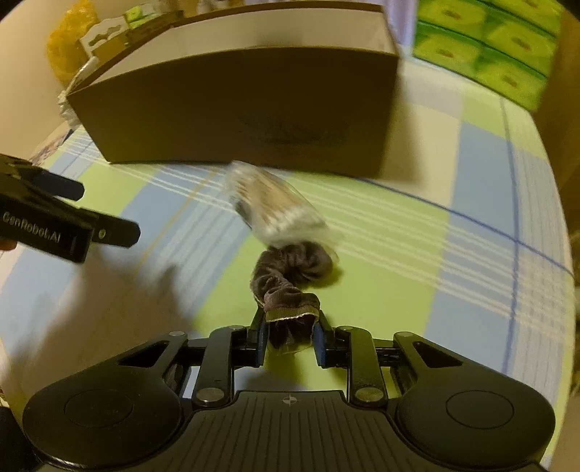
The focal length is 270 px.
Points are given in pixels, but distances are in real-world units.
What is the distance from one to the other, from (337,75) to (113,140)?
0.260m

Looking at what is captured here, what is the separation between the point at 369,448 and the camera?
4.0 cm

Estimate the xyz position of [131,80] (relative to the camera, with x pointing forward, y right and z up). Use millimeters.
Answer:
(173, -139, 150)

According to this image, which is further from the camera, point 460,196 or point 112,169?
point 112,169

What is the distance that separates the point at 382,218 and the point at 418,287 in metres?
0.063

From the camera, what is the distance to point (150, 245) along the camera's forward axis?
216 millimetres

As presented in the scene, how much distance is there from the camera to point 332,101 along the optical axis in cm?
17.0

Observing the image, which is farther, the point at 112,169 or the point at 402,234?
the point at 112,169

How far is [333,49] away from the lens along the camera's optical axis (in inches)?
5.27

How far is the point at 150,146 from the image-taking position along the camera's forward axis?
252mm

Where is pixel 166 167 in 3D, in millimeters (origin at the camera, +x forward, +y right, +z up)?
(269, -135, 92)

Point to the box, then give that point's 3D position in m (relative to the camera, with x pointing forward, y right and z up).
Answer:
[236, 109], at (0.194, -0.043, 0.113)

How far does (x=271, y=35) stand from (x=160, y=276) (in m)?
0.373

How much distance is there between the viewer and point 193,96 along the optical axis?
0.610 feet

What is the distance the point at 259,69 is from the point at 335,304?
0.561 ft

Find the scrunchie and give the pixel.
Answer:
[290, 276]

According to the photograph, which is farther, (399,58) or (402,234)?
(402,234)

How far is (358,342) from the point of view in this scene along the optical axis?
8.5cm

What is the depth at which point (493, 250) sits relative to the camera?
182mm
